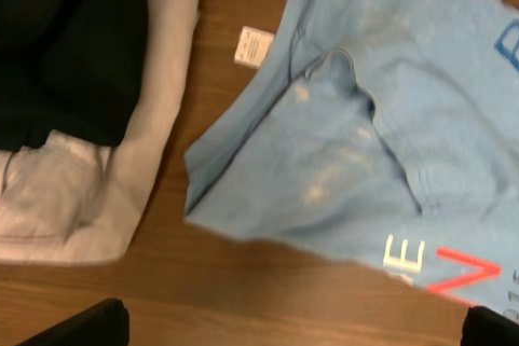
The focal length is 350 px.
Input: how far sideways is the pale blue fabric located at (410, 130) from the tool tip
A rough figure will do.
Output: Right by 89 mm.
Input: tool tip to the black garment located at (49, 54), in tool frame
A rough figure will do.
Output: Left by 115 mm; up by 60 mm; forward by 102 mm.
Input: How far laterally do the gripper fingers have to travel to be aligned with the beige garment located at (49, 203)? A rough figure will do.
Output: Left by 127 mm.
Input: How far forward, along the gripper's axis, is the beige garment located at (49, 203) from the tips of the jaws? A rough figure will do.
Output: ~87 mm.
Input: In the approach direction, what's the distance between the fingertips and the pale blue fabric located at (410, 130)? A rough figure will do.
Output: ~200 mm.
